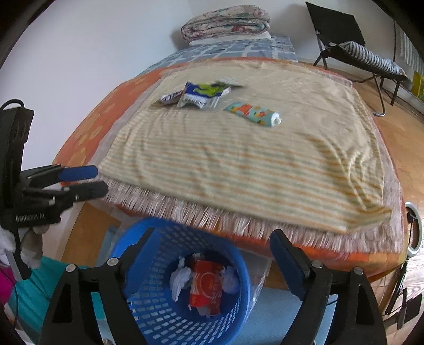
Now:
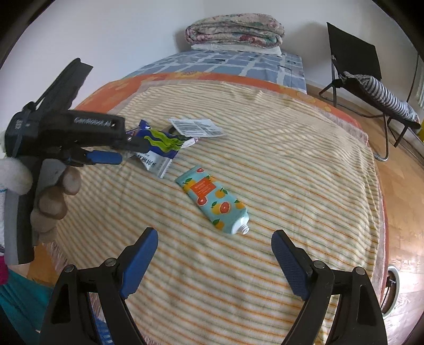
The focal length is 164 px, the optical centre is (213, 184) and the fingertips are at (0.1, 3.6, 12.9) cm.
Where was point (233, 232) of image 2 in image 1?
[272, 123]
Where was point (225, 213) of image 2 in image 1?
[263, 116]
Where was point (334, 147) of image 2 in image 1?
[324, 87]
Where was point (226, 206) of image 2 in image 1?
[262, 113]
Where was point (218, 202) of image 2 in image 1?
[257, 112]
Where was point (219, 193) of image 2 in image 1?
[256, 108]
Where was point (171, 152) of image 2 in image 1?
[216, 94]
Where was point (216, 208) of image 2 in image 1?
[257, 115]
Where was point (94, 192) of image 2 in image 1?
[156, 130]
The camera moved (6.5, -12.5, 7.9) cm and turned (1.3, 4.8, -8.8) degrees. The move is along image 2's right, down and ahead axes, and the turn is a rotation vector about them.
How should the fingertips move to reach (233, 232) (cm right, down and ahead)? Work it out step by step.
Match in image 1: (272, 123)
Lens distortion: too large to triangulate
Estimated depth ≈ 15.9 cm
Right of the camera ≈ 2.1 cm
Down from the camera ≈ 4.8 cm
From the fingertips = (right, down, depth) - fingertips = (2.1, 4.8, 15.9) - (0.1, 3.6, 12.9) = (2.0, 1.2, 3.0) cm
If I closed now, would that point be between the fingertips? no
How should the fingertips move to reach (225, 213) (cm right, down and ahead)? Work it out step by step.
Match in image 1: (263, 116)
Lens distortion: too large to triangulate
Estimated depth ≈ 17.3 cm
Right of the camera = (x - centre x) * depth / focal length = (225 - 213) * 17.3 / 164 = 1.3 cm
Down from the camera = (y - centre y) * depth / focal length = (213 - 184) * 17.3 / 164 = 3.1 cm
From the fingertips = (right, down, depth) - fingertips = (1.3, 3.1, 17.3) - (0.1, 3.6, 12.9) = (1.2, -0.5, 4.4) cm
If I closed now, would that point be between the fingertips? no
